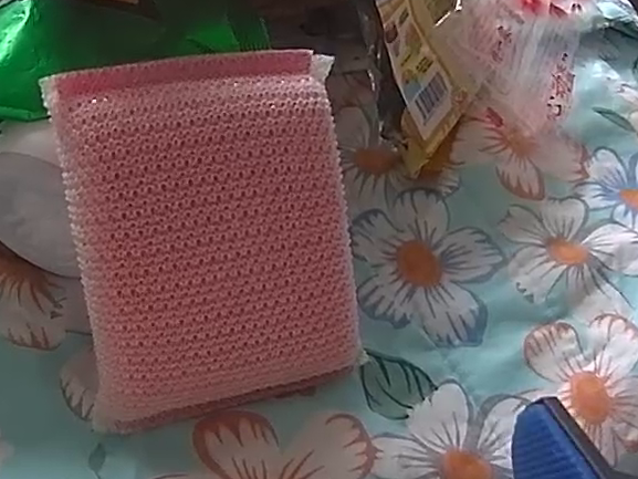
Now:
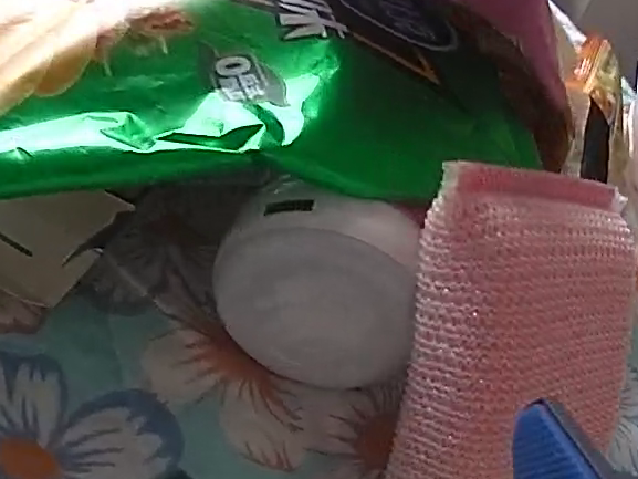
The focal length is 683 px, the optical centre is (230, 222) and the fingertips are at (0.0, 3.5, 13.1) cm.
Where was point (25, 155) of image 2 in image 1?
out of view
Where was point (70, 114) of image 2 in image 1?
out of view
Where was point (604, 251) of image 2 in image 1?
[252, 117]
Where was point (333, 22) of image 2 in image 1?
out of view
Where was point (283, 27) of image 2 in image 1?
out of view
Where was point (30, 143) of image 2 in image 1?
out of view
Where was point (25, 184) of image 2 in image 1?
out of view
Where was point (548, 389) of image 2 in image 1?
[196, 253]
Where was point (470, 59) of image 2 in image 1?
out of view
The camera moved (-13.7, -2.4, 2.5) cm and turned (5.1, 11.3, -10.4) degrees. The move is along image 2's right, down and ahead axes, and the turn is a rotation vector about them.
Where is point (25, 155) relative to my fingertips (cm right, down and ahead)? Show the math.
Same point in image 1: out of view, so can't triangulate
Depth ≈ 16.6 cm
Right of the camera ≈ -5.2 cm
Down from the camera ≈ -1.7 cm
Offset = (right, down, depth) - fingertips = (-5.2, -1.7, 16.6) - (0.0, 3.5, 13.1) = (-5.2, -5.2, 3.5) cm
Between the fingers? no
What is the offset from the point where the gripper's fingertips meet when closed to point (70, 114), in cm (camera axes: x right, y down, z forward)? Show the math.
Same point in image 1: out of view, so can't triangulate
Depth ≈ 17.8 cm
Right of the camera ≈ -4.3 cm
Down from the camera ≈ -2.9 cm
Offset = (right, down, depth) - fingertips = (-4.3, -2.9, 17.8) - (0.0, 3.5, 13.1) = (-4.3, -6.4, 4.7) cm
Between the fingers? no
